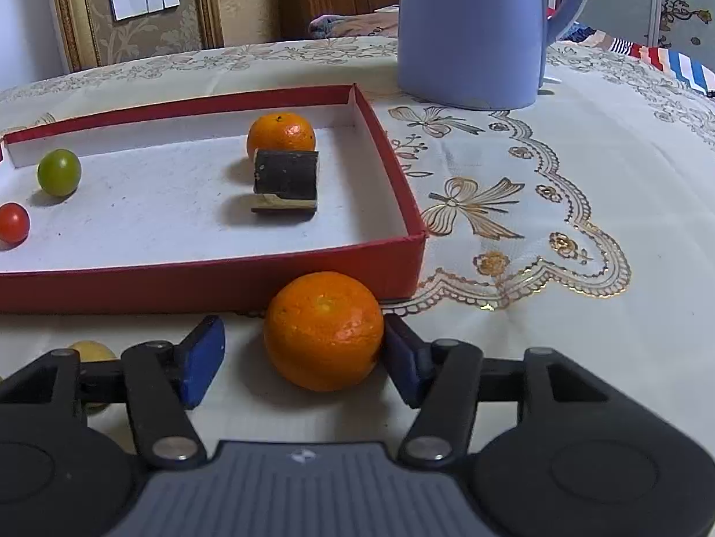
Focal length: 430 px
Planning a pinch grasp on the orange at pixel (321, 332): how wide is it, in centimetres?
Best guess: 3.6 centimetres.
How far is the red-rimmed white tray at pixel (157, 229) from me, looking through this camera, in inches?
Approximately 9.3 inches.
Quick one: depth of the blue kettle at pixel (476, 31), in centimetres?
Maybe 32.8 centimetres.
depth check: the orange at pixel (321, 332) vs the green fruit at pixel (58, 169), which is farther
The green fruit is farther.
